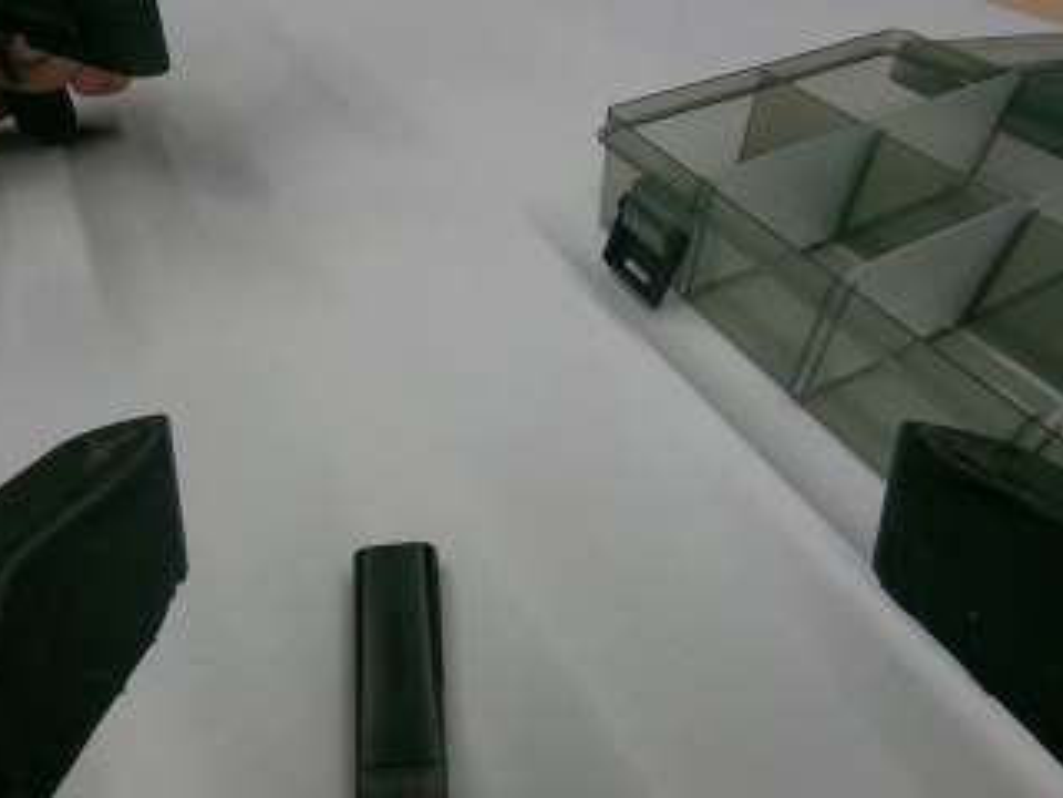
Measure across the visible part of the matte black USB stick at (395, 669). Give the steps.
Real size: about 1.6 cm
Edge pixels: (357, 669), (440, 669)
Size in pixels = 440 - 357 = 83 px
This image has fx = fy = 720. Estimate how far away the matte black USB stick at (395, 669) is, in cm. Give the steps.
Depth = focal length * real size / size in pixels = 720 * 1.6 / 83 = 13.9 cm
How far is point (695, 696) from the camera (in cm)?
14.4
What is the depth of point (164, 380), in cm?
20.8
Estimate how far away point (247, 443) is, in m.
0.19
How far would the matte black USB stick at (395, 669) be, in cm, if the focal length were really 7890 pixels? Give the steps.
Depth = focal length * real size / size in pixels = 7890 * 1.6 / 83 = 152.1 cm
